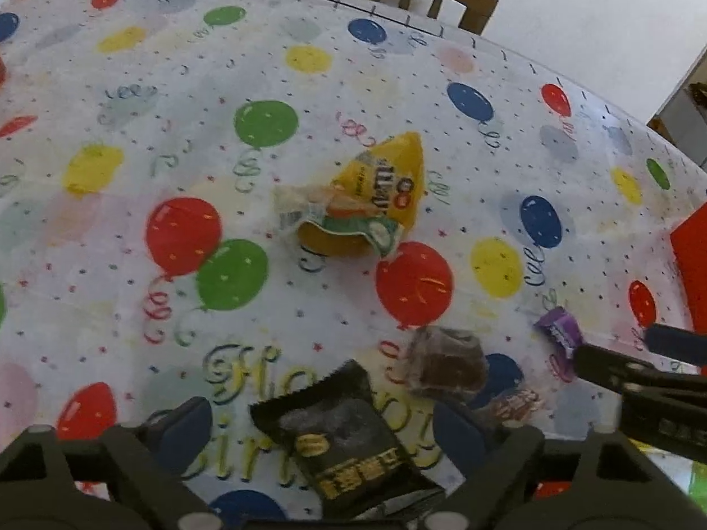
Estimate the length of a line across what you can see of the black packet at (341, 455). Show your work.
True span ≈ 3.9 cm
Edges: (306, 478), (388, 425)
Apparent span = √((388 - 306)² + (478 - 425)²) = 98 px
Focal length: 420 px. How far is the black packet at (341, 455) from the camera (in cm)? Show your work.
Distance = focal length · true span / apparent span = 420 · 3.9 / 98 = 16.7 cm
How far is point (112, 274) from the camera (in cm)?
19.1
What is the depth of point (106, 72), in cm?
26.3
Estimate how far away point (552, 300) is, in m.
0.23
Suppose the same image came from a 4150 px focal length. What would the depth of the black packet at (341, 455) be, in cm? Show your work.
Distance = focal length · true span / apparent span = 4150 · 3.9 / 98 = 165.2 cm
